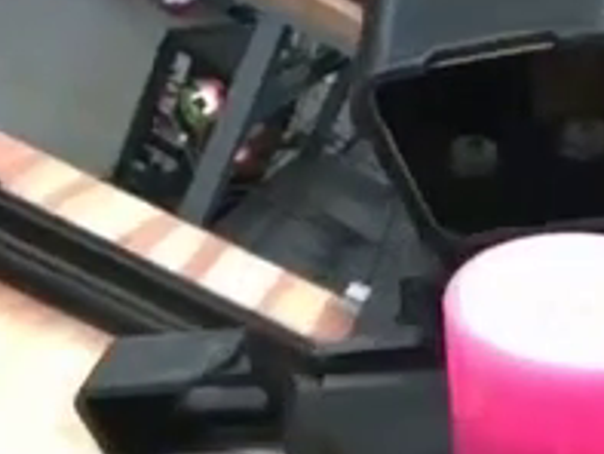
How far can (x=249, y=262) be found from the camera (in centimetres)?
78.9

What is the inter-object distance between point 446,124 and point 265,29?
188.0 cm

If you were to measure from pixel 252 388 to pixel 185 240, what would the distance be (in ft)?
1.984

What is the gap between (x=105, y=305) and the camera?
2.104 ft

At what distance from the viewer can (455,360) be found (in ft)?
0.233

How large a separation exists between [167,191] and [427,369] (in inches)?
97.50

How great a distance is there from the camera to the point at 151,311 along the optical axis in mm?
652

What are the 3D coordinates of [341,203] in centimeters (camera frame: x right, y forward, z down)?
(11.8, 277.9, -6.3)

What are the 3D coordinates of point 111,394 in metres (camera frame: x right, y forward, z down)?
(-0.033, 0.184, 0.030)

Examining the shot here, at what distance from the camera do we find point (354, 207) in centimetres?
279.5

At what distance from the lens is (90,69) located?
11.614 feet

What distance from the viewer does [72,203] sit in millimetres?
766

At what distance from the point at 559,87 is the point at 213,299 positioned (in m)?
0.550

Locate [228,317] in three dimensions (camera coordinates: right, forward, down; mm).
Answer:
(-46, 672, 60)

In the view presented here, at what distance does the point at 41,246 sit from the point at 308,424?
0.539 metres

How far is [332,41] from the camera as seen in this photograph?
184.2 cm

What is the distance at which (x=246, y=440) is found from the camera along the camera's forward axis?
18.9 centimetres
